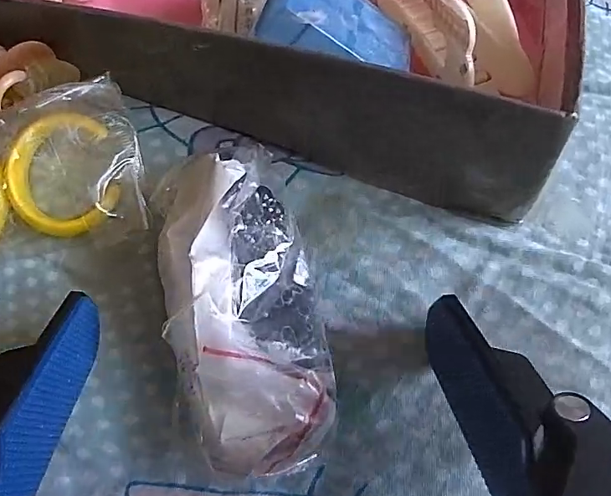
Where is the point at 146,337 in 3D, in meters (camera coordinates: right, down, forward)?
(-0.041, 0.024, 0.129)

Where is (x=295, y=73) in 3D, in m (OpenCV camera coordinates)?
(-0.002, -0.043, 0.121)

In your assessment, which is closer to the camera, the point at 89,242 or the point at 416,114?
the point at 416,114

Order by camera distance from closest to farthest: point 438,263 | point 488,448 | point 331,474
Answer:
point 488,448
point 331,474
point 438,263

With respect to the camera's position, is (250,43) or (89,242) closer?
(250,43)

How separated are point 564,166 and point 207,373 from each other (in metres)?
0.120

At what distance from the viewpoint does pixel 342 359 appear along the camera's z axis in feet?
0.409

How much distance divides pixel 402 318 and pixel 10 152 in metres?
0.121

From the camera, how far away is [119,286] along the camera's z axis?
0.136 metres

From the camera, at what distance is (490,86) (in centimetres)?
14.0

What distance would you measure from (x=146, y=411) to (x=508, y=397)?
8.3cm

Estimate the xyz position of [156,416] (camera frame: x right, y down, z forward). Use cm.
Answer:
(-3.5, 4.2, 11.8)

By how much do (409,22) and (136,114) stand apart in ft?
0.314

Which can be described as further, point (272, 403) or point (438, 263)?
point (438, 263)

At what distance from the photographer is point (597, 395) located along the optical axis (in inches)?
4.34

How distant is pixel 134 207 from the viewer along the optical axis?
145 mm

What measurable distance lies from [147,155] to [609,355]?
0.144m

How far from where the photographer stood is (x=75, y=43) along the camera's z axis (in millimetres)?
144

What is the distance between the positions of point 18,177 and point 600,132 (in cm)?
18.8

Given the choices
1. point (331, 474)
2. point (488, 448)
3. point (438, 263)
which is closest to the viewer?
point (488, 448)

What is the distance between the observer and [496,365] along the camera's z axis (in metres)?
0.089

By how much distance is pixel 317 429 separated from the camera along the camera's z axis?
4.10 inches

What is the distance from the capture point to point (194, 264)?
0.109 m
